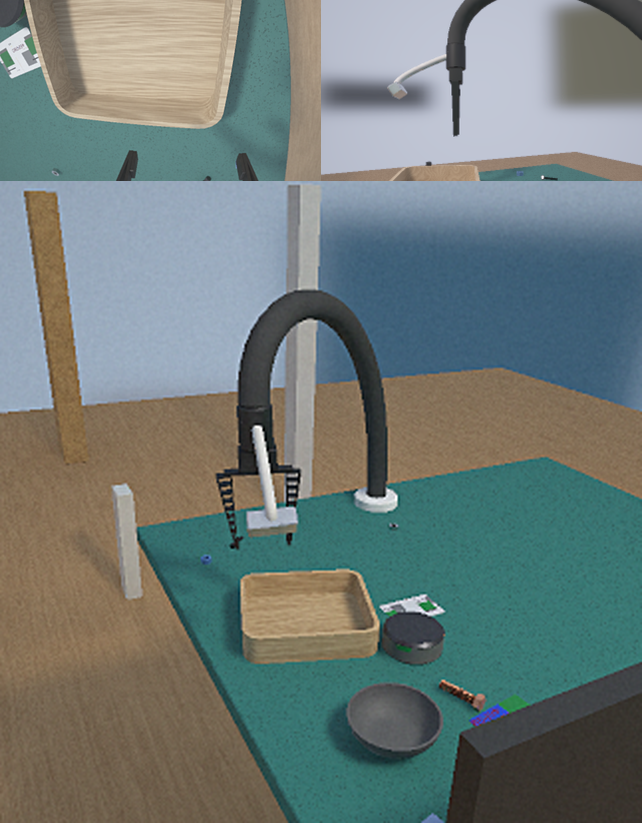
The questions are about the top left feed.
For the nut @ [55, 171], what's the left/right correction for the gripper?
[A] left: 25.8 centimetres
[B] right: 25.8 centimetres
A
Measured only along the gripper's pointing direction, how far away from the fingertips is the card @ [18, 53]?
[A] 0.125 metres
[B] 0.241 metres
A
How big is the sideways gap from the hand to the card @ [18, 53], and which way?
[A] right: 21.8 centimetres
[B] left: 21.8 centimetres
B
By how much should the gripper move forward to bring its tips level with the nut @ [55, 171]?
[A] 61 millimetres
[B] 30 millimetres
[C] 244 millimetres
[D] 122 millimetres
D
